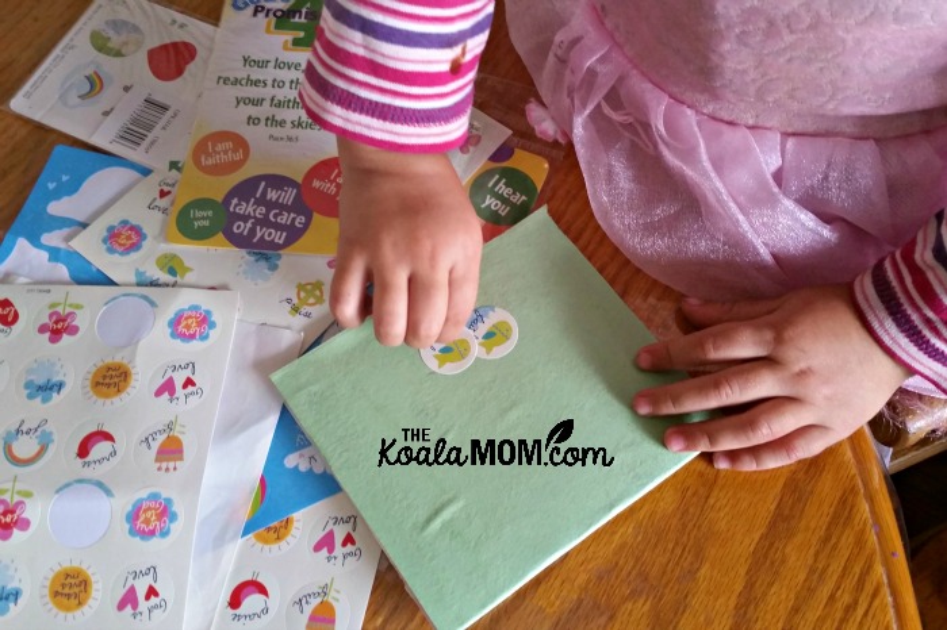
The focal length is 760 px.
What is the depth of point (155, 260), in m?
0.470
